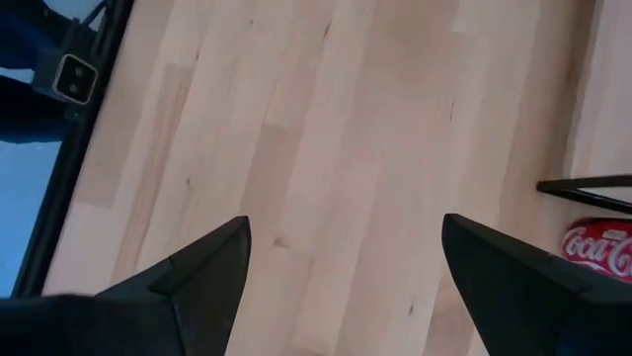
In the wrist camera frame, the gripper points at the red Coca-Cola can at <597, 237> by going down.
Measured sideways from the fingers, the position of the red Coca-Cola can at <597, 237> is 0.264 metres to the right.
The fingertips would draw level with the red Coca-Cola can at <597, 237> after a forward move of 0.173 metres.
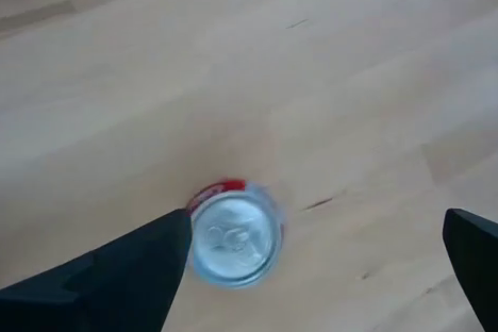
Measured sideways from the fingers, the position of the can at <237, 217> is 0.035 metres to the left.
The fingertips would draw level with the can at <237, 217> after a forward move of 0.073 metres.
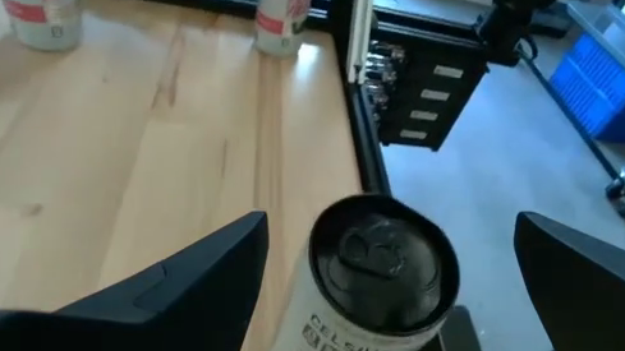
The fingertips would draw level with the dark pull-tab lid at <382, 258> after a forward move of 0.023 metres.
